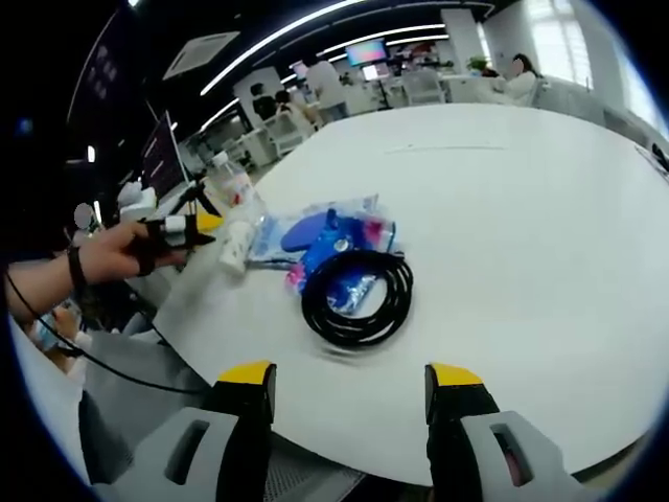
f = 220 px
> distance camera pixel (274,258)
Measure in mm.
326 mm
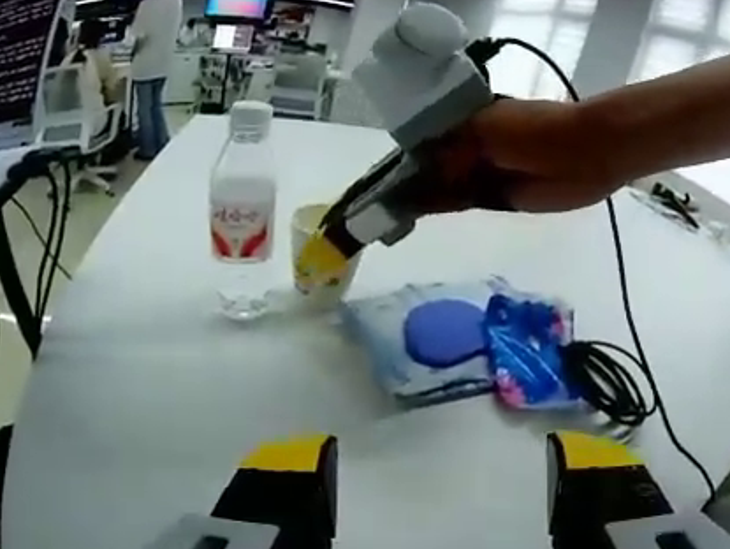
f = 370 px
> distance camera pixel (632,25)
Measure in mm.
2031 mm
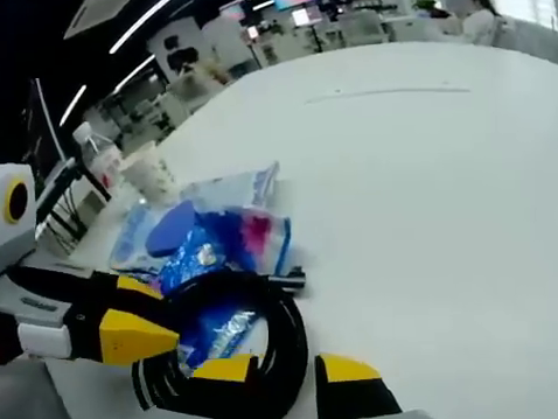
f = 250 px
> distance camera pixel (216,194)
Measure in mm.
264 mm
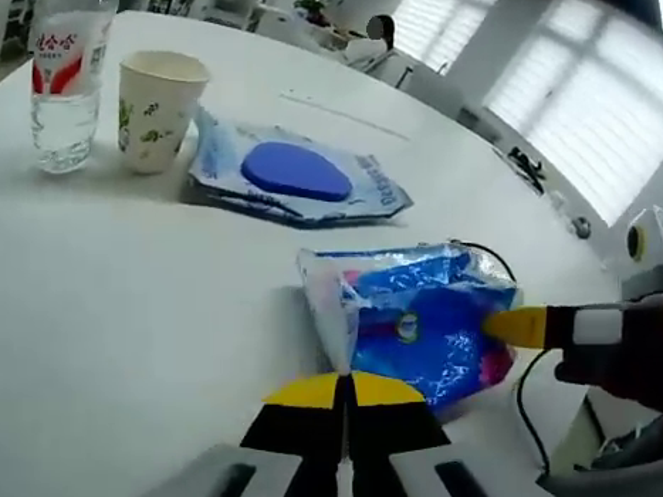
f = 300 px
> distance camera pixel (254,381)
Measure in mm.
141 mm
